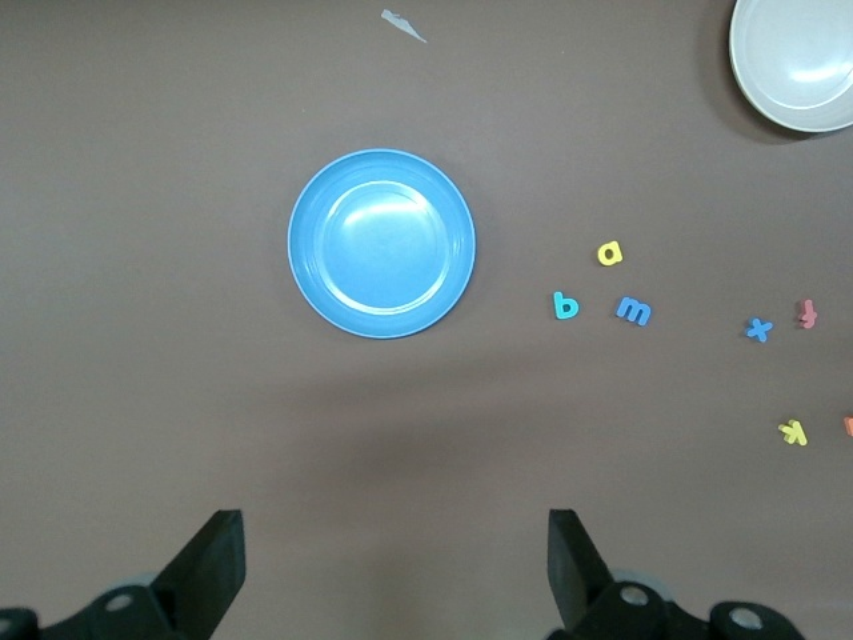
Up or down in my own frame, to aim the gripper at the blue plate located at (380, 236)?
Up.
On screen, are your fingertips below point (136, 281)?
Yes.
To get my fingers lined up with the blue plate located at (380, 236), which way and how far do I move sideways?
Left: 4.5 cm.
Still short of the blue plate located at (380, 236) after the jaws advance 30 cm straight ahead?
Yes.
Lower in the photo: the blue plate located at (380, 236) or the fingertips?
The fingertips.
